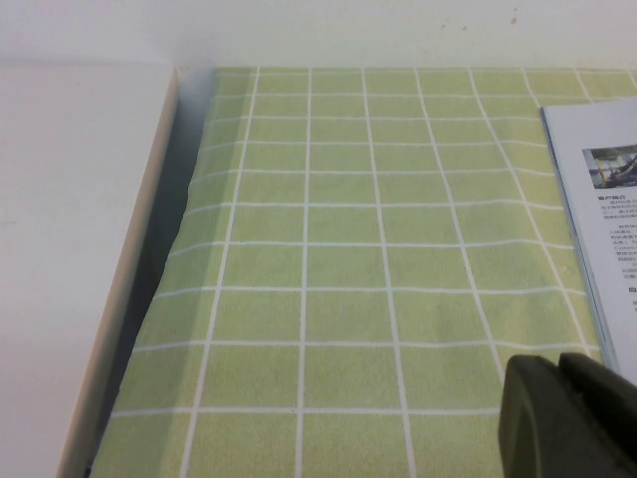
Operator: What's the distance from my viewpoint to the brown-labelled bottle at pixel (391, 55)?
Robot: I can't find the brown-labelled bottle in this picture.
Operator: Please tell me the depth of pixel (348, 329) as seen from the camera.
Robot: 32.5 centimeters
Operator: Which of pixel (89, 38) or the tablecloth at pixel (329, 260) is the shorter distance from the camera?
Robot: the tablecloth at pixel (329, 260)
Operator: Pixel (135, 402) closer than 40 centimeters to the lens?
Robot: yes
